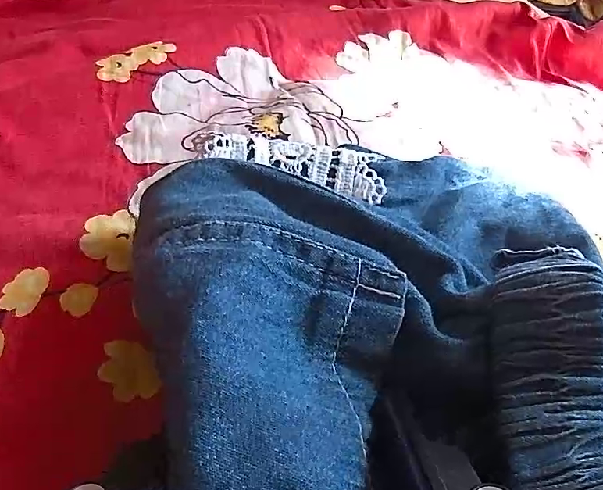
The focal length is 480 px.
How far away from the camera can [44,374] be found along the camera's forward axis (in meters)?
0.135

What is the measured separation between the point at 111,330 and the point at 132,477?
0.079m

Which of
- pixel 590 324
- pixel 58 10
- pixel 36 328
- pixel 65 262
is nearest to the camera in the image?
pixel 590 324

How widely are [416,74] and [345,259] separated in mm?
244

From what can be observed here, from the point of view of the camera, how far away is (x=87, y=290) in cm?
15.9

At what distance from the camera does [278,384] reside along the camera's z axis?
0.093 m

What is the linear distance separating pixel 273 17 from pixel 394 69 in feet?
0.300

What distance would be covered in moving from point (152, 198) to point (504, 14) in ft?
1.370

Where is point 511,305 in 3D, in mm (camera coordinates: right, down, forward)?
(51, 14, 110)

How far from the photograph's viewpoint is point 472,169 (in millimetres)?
197

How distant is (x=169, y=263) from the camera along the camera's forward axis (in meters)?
0.114

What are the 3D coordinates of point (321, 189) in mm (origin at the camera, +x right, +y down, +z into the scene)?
(6, -17, 146)

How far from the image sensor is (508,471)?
87mm

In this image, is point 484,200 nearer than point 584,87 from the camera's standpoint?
Yes

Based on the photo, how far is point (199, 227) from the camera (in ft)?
0.402

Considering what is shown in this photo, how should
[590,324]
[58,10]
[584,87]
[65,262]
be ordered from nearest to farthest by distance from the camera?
[590,324]
[65,262]
[58,10]
[584,87]

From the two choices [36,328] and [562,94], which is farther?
[562,94]

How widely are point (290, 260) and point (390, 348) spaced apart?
1.27 inches

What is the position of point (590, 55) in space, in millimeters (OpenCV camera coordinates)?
(312, -212, 425)

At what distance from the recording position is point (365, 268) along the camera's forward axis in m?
0.119

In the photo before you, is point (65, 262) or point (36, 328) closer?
point (36, 328)

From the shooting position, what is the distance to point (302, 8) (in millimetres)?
357

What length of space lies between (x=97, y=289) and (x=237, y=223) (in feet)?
0.229
